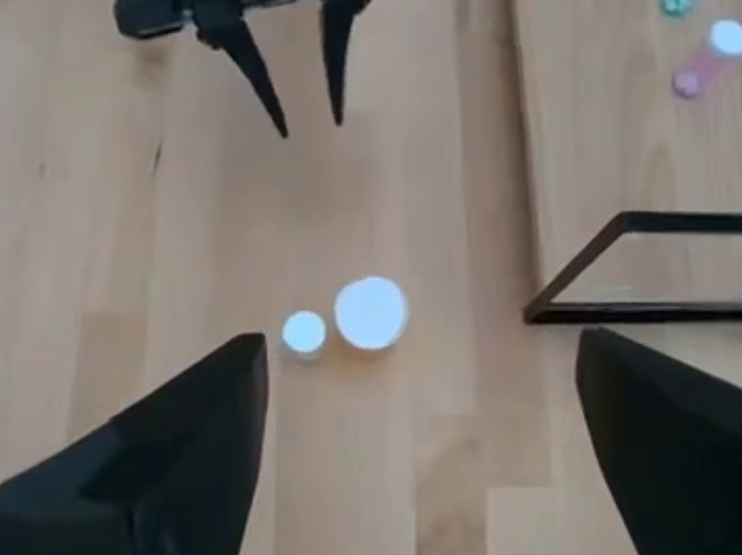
lateral correction for the white cap seen at (369, 303):
left 8 mm
the white cap seen at (369, 303) axial distance ahead of gripper:
283 mm
